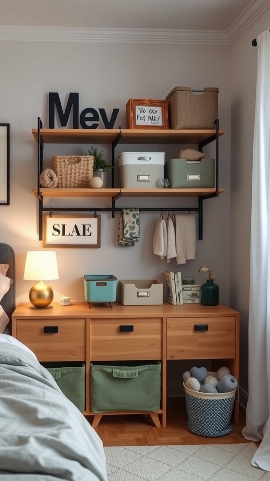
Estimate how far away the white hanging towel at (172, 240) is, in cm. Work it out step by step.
Edge pixels: (169, 213), (169, 261)
Actual span ≈ 32.3 cm
Span in pixels = 261 − 213 = 48 px
Focal length ≈ 520 px
Distance = focal length × actual span / span in pixels = 520 × 32.3 / 48 = 349.9 cm
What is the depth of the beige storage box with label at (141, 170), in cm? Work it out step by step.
Edge pixels: (118, 169), (164, 169)
Actual span ≈ 29.1 cm
Span in pixels = 164 − 118 = 46 px
Distance = focal length × actual span / span in pixels = 520 × 29.1 / 46 = 329.0 cm
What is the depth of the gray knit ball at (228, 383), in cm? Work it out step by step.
Edge pixels: (217, 385), (237, 385)
Actual span ≈ 12.2 cm
Span in pixels = 237 − 217 = 20 px
Distance = focal length × actual span / span in pixels = 520 × 12.2 / 20 = 317.2 cm
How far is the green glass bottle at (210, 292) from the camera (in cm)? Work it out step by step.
Edge pixels: (209, 278), (209, 306)
Actual span ≈ 18.2 cm
Span in pixels = 306 − 278 = 28 px
Distance = focal length × actual span / span in pixels = 520 × 18.2 / 28 = 338.0 cm
